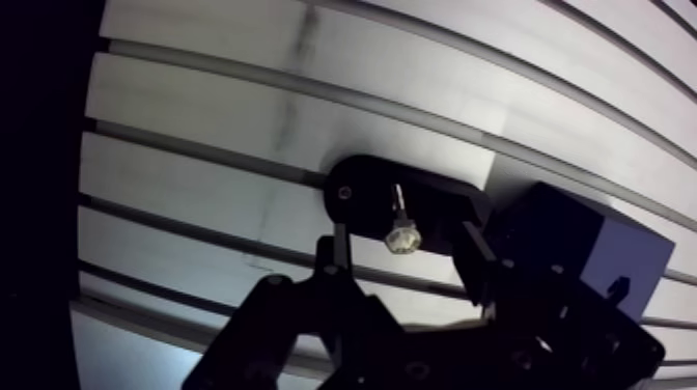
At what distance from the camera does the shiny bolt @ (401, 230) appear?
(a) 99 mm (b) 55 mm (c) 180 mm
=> (c) 180 mm
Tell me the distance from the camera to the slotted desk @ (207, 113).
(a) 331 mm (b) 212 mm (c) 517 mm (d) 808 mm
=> (b) 212 mm
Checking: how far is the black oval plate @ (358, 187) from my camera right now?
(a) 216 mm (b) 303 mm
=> (a) 216 mm
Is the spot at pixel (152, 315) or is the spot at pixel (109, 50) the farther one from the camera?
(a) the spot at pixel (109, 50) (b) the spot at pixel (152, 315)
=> (b) the spot at pixel (152, 315)
